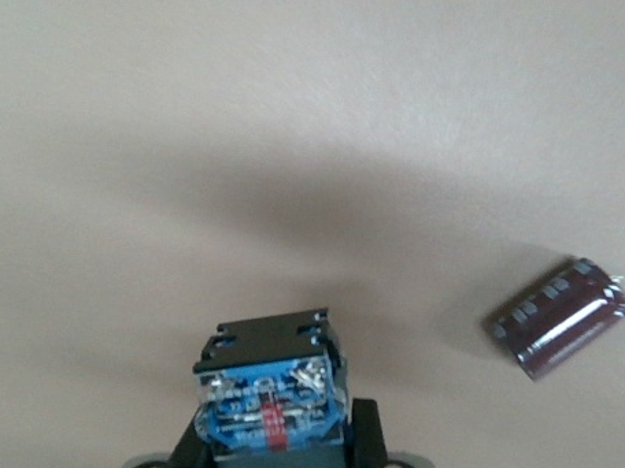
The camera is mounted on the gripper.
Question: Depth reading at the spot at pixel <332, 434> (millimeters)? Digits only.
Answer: 129

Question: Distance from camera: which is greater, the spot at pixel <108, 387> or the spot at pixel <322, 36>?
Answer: spot at pixel <108, 387>

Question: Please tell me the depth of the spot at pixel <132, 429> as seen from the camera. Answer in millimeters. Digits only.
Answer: 266

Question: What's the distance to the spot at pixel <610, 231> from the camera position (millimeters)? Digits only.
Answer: 232

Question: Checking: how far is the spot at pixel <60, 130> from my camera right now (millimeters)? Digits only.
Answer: 245

